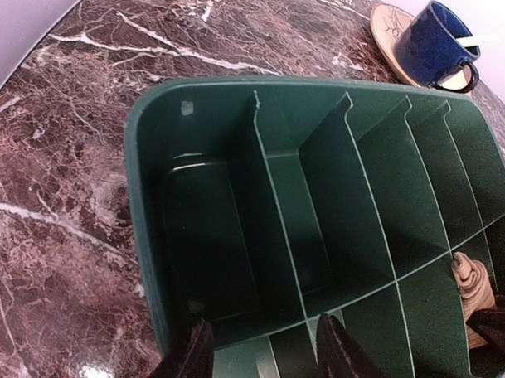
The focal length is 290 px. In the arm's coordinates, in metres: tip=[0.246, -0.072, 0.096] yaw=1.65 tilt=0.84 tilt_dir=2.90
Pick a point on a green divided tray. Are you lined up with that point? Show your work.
Green divided tray: at (293, 200)
Going straight down, the gripper lands at: (215, 308)
Gap right in the picture ≈ 0.056 m
Gap up in the picture ≈ 0.078 m
Picture right, in the arm's axes = (cos(yaw), sin(yaw)) = (cos(1.65), sin(1.65)) = (-0.079, 0.997)
Picture up, in the arm's axes = (-sin(yaw), cos(yaw)) = (-0.997, -0.079)
Move = gap right × picture right + gap up × picture up = 0.056 × (-0.079, 0.997) + 0.078 × (-0.997, -0.079) = (-0.082, 0.050) m
Target = tip + move = (0.246, -0.072) + (-0.082, 0.050) = (0.164, -0.022) m
Length of the move = √((-0.082)² + 0.050²) = 0.096 m
Lined up (within 0.02 m)? 0.096 ≥ 0.02, so no
